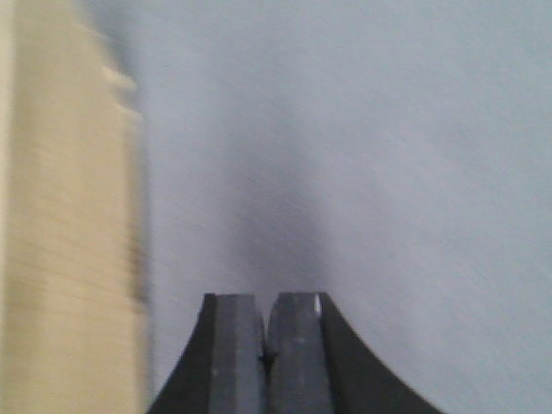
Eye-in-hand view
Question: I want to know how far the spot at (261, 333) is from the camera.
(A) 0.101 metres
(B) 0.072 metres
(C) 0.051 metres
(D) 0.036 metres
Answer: (A)

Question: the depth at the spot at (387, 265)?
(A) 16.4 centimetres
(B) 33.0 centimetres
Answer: (B)

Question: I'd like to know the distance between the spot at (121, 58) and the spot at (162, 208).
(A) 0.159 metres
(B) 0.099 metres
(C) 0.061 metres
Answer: (A)

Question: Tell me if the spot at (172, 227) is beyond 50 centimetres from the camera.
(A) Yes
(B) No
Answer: (B)

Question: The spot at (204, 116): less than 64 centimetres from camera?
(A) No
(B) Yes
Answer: (B)

